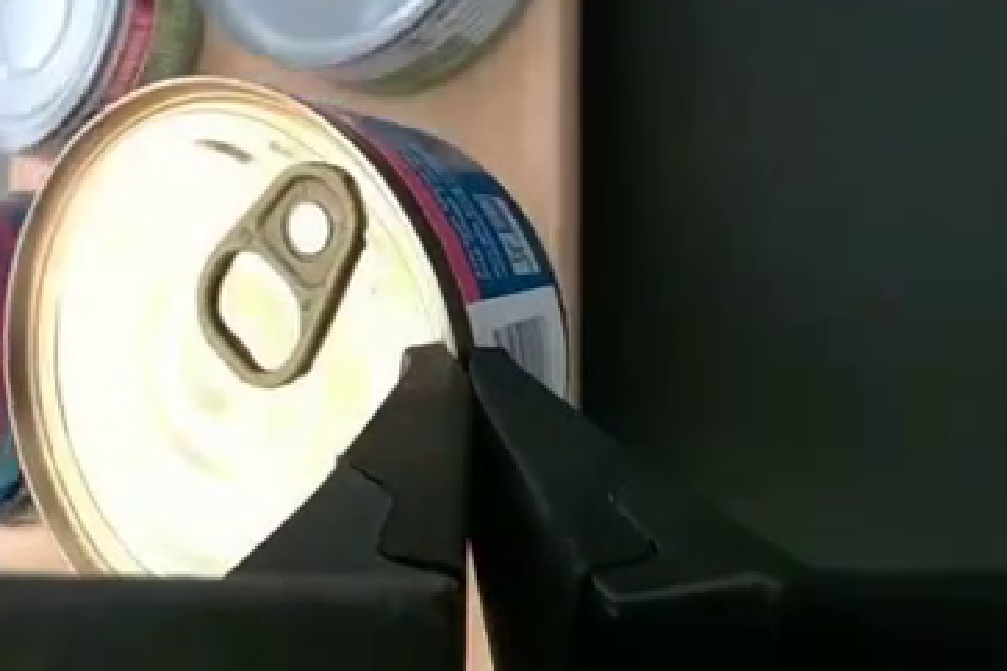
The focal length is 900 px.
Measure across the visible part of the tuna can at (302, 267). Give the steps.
Physical span ≈ 8.6 cm
Edge pixels: (15, 421), (482, 171)
Apparent span = √((482 - 15)² + (421 - 171)²) = 530 px
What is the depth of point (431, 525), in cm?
6.6
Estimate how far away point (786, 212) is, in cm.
21.9
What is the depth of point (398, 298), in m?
0.115
